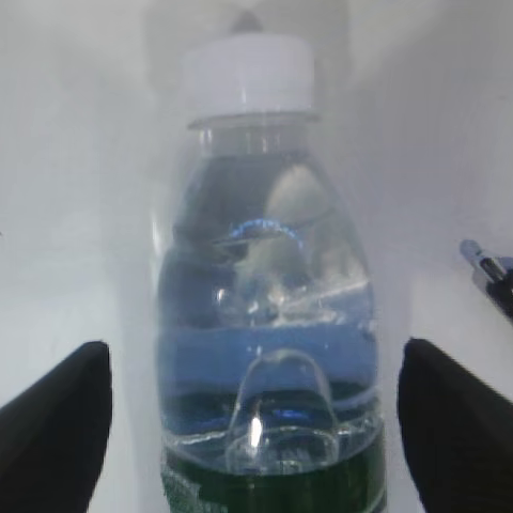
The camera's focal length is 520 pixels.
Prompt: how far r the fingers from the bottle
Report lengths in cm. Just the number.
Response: 1.1

